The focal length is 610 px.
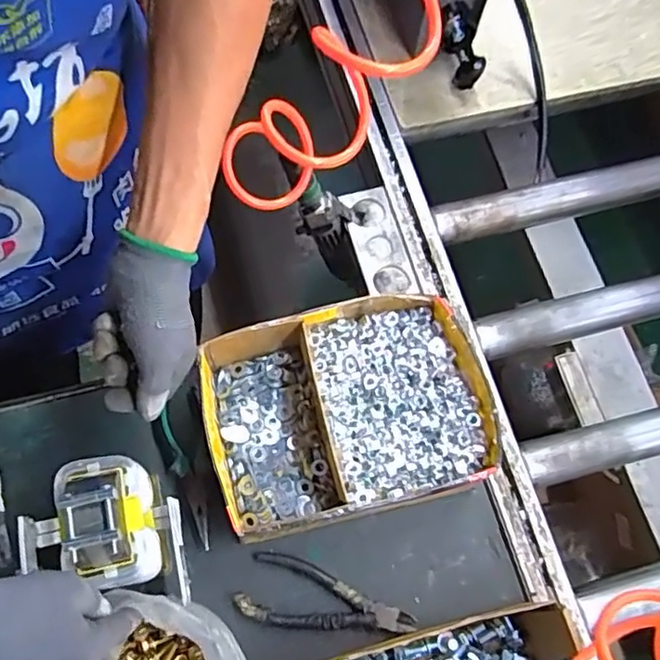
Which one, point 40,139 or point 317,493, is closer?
point 40,139

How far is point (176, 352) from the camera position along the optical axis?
18.04 inches

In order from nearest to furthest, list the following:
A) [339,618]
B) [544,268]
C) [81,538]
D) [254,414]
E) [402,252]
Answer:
[81,538]
[339,618]
[254,414]
[402,252]
[544,268]

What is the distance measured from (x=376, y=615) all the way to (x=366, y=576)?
35 millimetres

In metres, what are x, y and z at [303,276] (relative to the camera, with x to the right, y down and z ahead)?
(-0.072, -0.124, 1.544)

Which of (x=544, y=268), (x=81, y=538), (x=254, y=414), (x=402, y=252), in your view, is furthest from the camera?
(x=544, y=268)

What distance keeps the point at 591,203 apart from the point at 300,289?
0.835 meters

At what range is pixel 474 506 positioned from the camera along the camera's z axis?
1.893 feet

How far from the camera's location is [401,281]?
0.694 meters

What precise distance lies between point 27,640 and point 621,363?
33.35 inches

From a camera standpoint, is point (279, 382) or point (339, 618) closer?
point (339, 618)

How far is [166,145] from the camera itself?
44.3 centimetres

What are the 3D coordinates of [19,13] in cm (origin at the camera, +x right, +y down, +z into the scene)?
(-14.8, -14.7, 30.0)

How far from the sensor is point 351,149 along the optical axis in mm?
534

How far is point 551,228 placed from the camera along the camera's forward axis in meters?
1.002

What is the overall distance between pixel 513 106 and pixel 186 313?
1.797ft

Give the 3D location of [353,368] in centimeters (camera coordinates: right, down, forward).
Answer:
(2.0, 3.9, 57.8)

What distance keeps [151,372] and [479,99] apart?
55.2 cm

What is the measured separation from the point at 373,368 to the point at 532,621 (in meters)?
0.257

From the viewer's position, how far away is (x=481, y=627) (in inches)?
20.32

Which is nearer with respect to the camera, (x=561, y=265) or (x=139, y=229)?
(x=139, y=229)

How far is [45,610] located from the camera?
38.5 centimetres

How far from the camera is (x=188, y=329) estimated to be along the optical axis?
0.466 m
